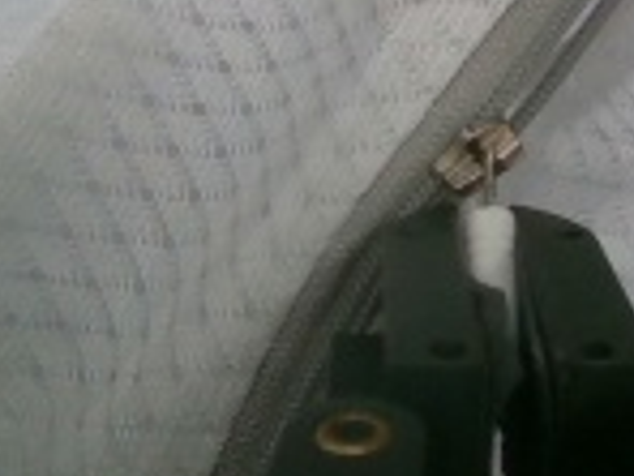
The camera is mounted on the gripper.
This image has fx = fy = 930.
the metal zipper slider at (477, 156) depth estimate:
0.11 m
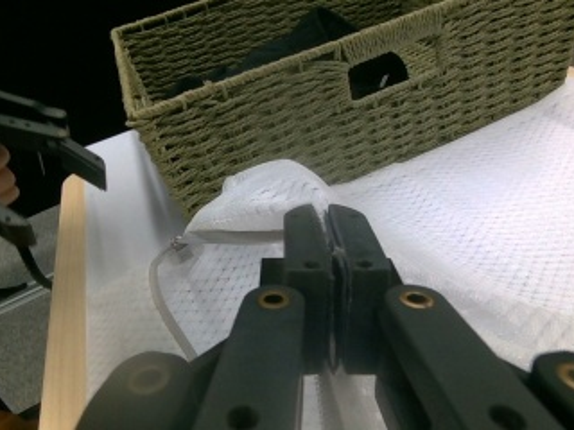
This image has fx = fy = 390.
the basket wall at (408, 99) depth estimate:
0.31 m
